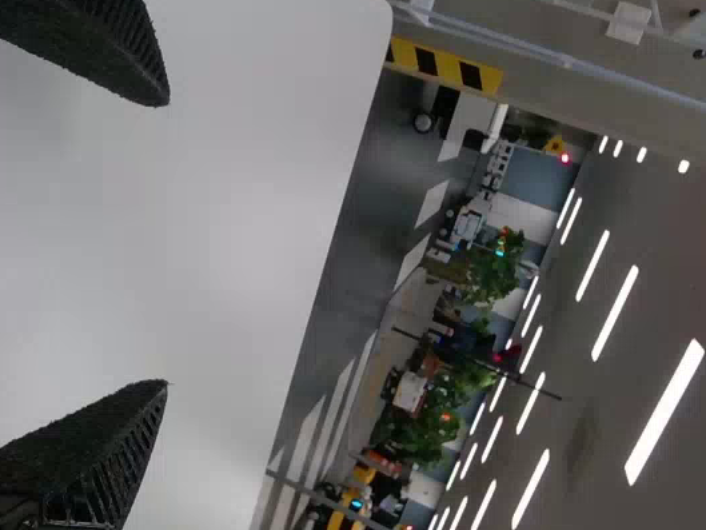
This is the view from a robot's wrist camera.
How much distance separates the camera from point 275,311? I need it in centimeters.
56.2 centimeters

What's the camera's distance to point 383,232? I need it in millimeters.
5142 millimeters

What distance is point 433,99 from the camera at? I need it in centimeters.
482.7 centimeters

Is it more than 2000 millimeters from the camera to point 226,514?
No

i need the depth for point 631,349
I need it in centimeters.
526.6 centimeters

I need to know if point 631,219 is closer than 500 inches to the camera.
Yes

